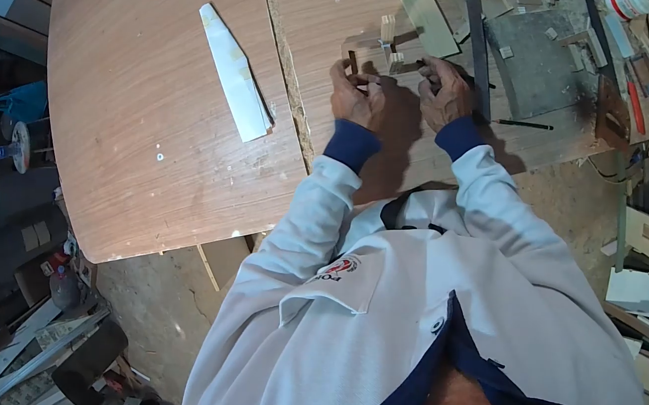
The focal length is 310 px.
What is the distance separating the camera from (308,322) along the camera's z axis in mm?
237

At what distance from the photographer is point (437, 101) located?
398 mm

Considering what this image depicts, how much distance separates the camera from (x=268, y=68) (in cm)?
50.9

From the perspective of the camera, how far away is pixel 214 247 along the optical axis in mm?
1083

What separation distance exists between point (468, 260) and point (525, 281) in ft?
0.20

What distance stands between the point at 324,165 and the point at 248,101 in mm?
229

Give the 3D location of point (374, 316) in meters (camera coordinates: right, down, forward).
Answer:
(0.037, 0.087, 0.219)

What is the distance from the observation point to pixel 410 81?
18.25 inches

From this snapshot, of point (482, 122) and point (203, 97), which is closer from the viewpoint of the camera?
point (482, 122)

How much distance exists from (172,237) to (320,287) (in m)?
0.50

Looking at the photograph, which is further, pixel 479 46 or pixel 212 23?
pixel 212 23

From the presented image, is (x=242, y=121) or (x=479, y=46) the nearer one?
(x=479, y=46)

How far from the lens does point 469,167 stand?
1.249 feet

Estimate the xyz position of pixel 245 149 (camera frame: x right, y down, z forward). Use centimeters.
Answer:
(-15.0, -9.9, 55.5)

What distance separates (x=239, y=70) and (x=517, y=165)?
540 millimetres

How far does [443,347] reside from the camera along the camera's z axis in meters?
0.17

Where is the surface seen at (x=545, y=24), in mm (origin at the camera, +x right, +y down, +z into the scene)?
(382, -317, 364)

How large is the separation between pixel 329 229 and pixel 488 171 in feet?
0.74

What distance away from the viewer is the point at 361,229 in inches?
15.80

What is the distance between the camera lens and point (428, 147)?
498 mm

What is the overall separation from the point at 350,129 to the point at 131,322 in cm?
220.2
